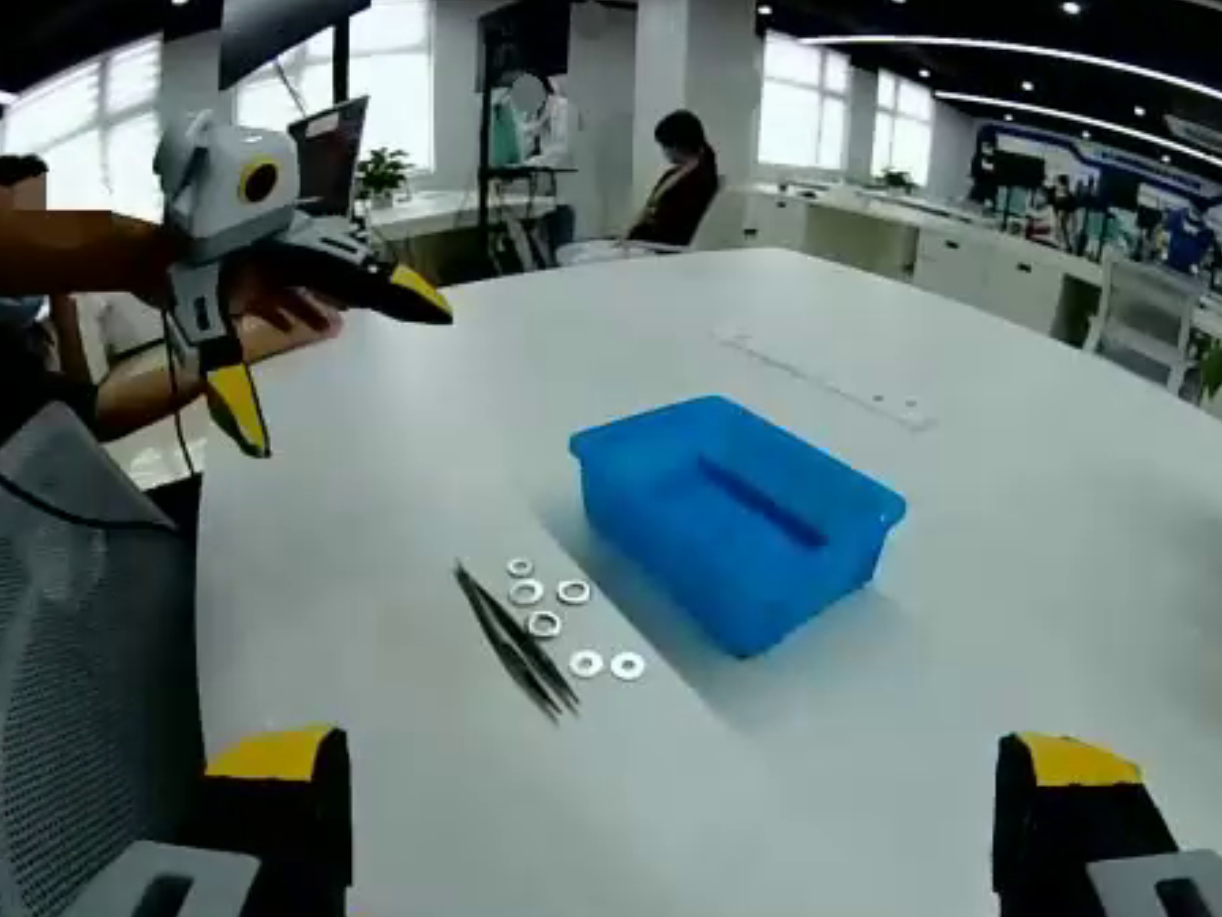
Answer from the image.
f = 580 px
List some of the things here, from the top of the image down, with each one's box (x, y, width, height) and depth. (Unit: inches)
1. black monitor: [289, 98, 79, 120], 30.6 in
2. green potted plant: [357, 147, 52, 60], 103.7 in
3. black monitor: [1097, 166, 43, 44], 134.3 in
4. white chair: [1086, 259, 117, 134], 71.0 in
5. blue plastic bin: [570, 396, 336, 262], 14.1 in
6. black tweezers: [453, 562, 125, 158], 10.5 in

